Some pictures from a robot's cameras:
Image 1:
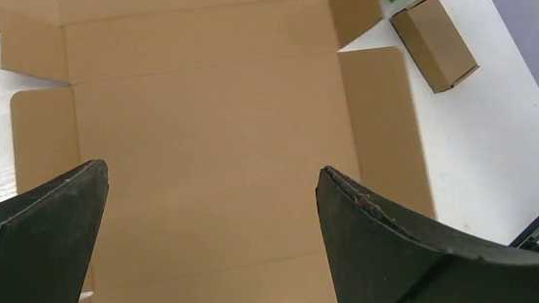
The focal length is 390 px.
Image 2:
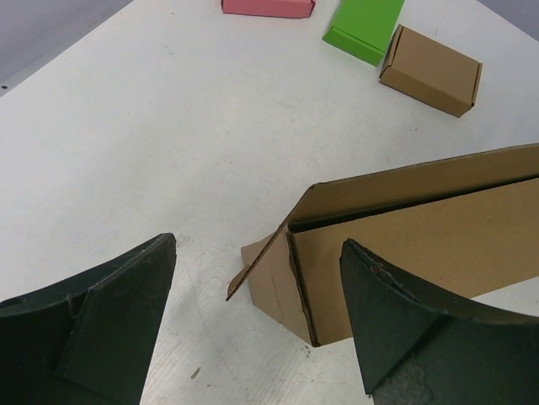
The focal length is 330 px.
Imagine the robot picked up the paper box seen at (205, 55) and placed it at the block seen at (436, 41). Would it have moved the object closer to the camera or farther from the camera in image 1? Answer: farther
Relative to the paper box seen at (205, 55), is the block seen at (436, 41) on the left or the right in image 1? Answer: right
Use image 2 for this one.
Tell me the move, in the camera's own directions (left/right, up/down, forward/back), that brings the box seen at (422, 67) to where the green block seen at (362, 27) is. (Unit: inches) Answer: left 3.1 inches / up 2.3 inches / forward 0.3 inches
